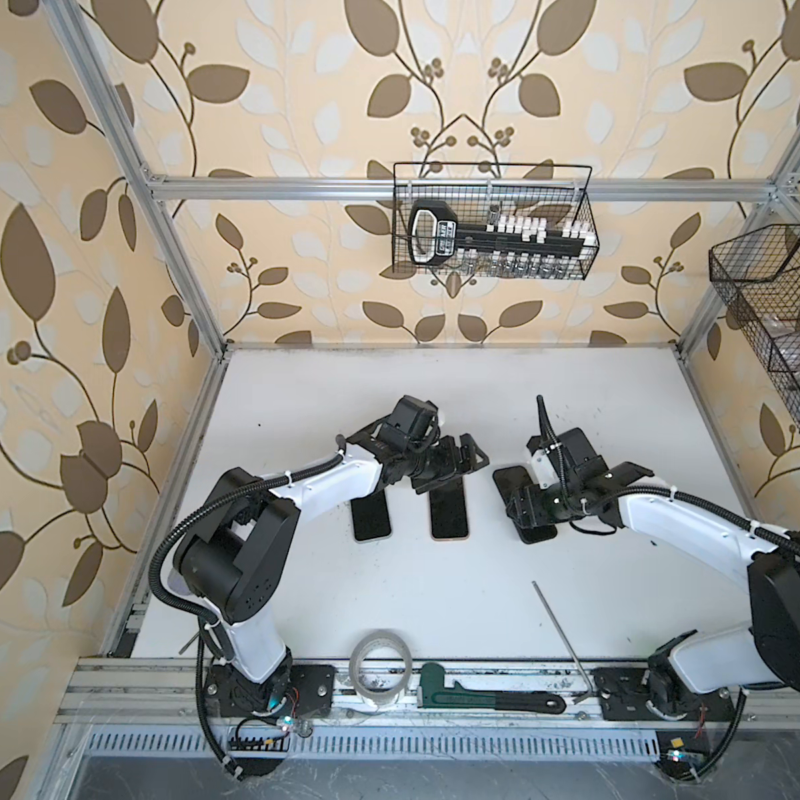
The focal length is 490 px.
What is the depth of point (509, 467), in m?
0.941
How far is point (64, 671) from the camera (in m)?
0.777
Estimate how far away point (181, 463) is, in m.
1.072
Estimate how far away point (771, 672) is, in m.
0.471
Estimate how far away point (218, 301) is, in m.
1.170
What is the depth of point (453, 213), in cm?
82.3
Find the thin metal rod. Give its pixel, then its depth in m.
(592, 692), 0.755 m
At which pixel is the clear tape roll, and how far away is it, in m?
(367, 641), 0.767 m
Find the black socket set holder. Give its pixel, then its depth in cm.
(511, 242), 83.8 cm
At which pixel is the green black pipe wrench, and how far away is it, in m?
(432, 693), 0.740 m
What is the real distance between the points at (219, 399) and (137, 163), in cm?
49.7
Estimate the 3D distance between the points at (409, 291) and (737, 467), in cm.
81.6
